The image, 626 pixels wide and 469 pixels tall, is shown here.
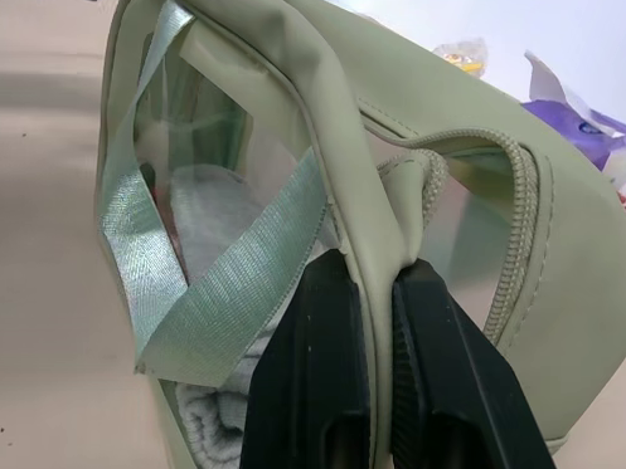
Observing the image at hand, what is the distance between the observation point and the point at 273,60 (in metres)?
0.128

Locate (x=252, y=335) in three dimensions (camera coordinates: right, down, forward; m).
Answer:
(-0.015, 0.025, 0.126)

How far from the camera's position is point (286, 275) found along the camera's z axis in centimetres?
11.6

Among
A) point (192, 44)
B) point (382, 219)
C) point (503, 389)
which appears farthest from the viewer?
point (192, 44)

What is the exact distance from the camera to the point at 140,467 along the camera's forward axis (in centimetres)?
19.3

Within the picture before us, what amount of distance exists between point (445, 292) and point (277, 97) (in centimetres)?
7.3

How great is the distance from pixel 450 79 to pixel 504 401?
0.289ft

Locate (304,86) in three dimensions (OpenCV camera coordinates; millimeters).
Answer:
(-2, -34, 112)

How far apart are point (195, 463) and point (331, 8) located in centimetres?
16.9

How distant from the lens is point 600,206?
104 millimetres

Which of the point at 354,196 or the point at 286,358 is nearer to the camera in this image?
the point at 286,358

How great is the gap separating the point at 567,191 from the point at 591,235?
12mm

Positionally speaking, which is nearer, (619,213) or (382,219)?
(382,219)

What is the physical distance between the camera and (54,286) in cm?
25.0

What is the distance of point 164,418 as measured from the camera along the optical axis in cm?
20.9

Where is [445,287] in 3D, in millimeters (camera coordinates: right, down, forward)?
(20, 8, 77)

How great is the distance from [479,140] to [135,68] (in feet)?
0.520

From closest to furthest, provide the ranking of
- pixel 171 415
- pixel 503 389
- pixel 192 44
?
pixel 503 389 → pixel 192 44 → pixel 171 415

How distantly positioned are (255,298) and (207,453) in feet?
0.325

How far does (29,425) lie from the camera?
0.639ft

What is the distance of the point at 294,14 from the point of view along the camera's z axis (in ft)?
0.414

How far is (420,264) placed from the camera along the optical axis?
8.4 centimetres

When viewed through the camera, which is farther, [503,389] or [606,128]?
[606,128]
